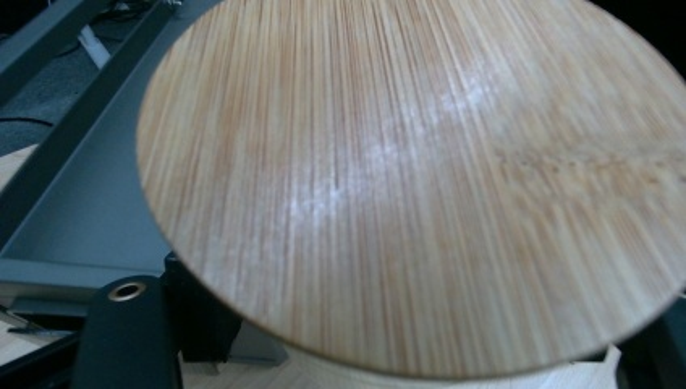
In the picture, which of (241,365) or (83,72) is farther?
(83,72)

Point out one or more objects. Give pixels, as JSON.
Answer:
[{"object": "bamboo lid", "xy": [421, 180]}]

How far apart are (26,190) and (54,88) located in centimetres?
171.5

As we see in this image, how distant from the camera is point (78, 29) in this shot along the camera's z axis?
19.8 cm

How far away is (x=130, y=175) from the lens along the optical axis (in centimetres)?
19.6

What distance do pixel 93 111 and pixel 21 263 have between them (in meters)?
0.112

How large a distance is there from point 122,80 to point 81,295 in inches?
6.22

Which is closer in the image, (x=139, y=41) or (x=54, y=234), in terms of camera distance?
(x=54, y=234)

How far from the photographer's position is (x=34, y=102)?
139.2cm

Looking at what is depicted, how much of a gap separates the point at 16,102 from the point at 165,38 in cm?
160.8

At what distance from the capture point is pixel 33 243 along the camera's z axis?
166 millimetres

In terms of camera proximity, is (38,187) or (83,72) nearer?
(38,187)

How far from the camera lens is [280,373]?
252 mm

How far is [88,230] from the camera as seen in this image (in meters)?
0.173

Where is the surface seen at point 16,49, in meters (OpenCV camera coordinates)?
(-0.155, -0.069, 0.166)

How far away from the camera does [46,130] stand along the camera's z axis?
1313 mm

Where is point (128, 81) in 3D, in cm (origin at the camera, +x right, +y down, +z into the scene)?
(-15.0, -7.9, 24.3)

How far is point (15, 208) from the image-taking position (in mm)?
168
